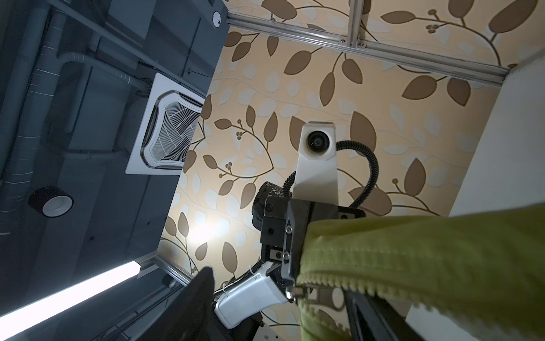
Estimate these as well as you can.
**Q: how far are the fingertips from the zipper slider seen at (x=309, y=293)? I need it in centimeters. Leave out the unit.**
2.8

